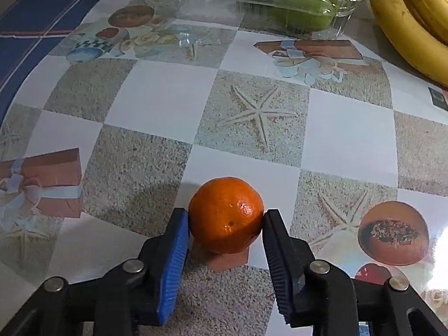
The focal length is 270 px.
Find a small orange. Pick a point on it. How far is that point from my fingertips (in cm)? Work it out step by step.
Where the fingertips would meet: pixel (222, 214), depth ≈ 13.1 cm
Small orange: pixel (227, 231), depth ≈ 11.3 cm
Ahead = object depth − fingertip depth = 11.3 − 13.1 = -1.8 cm
Right of the fingertips ≈ 0.2 cm
Down from the fingertips ≈ 0.3 cm
Total distance = √(ahead² + right² + down²) = √((-1.8)² + 0.2² + 0.3²) = 1.8 cm
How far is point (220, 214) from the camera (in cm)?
11.3
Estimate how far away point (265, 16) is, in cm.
22.5
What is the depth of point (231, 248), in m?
0.12
